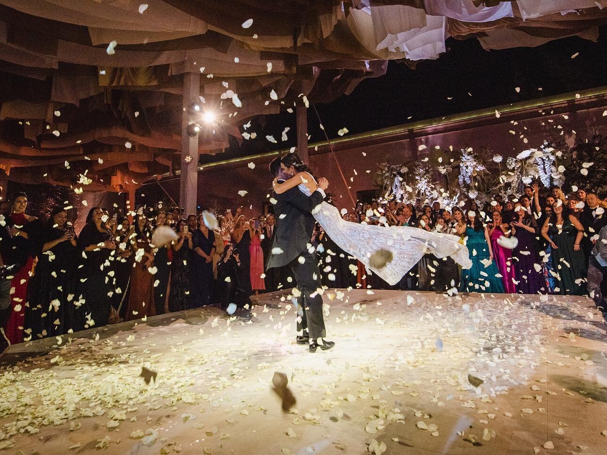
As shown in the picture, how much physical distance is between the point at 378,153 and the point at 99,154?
1273 cm

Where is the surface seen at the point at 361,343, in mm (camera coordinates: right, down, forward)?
(656, 1309, 4119)

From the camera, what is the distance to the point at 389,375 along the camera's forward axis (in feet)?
9.99

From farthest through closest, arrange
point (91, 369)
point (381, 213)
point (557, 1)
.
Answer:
1. point (381, 213)
2. point (557, 1)
3. point (91, 369)

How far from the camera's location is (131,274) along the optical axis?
6314 millimetres

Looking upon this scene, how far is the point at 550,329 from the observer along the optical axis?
4405mm

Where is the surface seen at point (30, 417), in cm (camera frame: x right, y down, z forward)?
(-181, 126, 246)

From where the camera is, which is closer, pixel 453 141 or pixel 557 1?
pixel 557 1

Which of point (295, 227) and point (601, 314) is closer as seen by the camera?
point (295, 227)

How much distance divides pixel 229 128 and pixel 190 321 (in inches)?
369

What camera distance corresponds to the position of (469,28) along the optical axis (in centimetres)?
770

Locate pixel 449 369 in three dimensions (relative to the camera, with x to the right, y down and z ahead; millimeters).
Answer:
(1273, 1233, 3155)

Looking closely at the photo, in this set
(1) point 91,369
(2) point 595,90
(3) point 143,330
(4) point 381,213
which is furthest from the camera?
(2) point 595,90

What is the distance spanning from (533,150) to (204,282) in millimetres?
13287

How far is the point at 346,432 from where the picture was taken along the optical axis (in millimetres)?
2135

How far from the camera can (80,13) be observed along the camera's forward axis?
6798mm

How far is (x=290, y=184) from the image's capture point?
3936 mm

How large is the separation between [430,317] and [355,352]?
205 cm

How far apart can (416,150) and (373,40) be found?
9662 mm

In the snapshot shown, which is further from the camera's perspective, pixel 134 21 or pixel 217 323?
pixel 134 21

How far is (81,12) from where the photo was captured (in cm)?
670

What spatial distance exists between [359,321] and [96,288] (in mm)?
3933

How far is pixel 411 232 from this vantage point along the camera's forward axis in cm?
486
